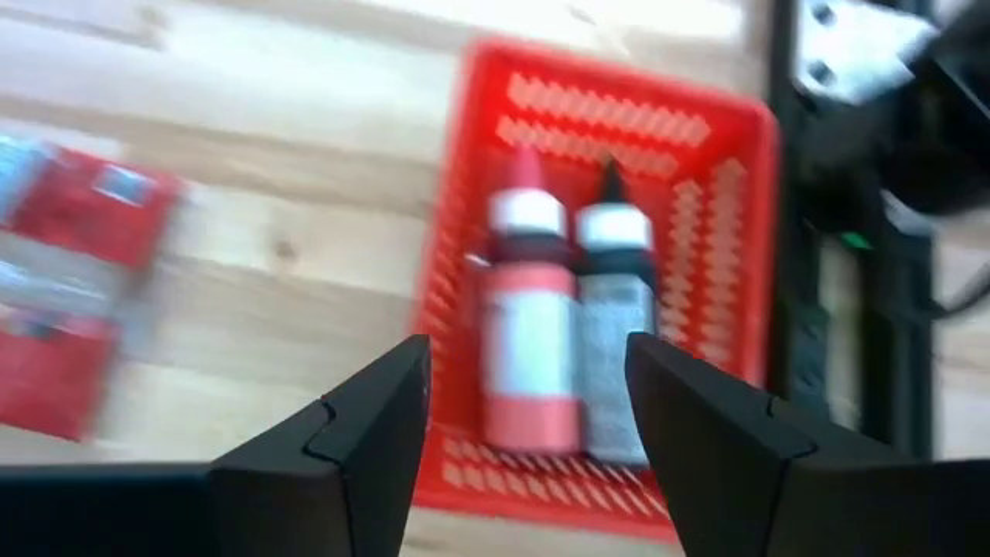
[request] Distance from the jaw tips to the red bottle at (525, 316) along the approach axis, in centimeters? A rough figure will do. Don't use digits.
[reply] Seven centimetres
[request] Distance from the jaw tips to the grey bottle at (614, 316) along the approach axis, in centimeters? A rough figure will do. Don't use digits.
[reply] Seven centimetres
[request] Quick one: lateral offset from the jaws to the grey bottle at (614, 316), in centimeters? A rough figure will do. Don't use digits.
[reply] Three centimetres right
